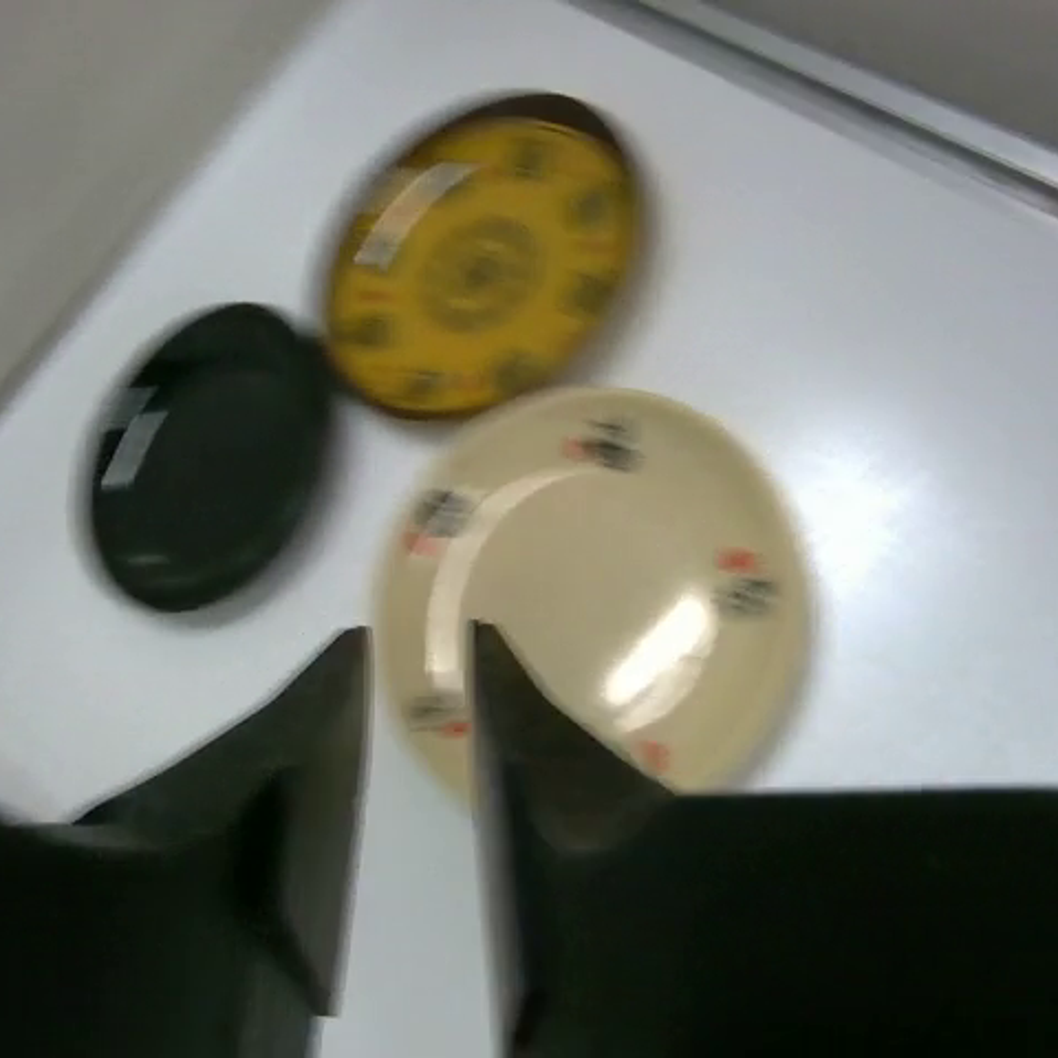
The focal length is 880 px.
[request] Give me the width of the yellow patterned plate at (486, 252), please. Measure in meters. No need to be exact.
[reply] approx. 0.14 meters
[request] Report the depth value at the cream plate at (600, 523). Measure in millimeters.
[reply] approx. 301 millimeters
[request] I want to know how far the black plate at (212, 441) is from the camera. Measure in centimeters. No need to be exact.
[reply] approx. 40 centimeters
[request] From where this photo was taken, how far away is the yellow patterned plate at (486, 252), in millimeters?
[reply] approx. 360 millimeters
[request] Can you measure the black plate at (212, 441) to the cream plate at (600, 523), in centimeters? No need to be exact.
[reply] approx. 19 centimeters
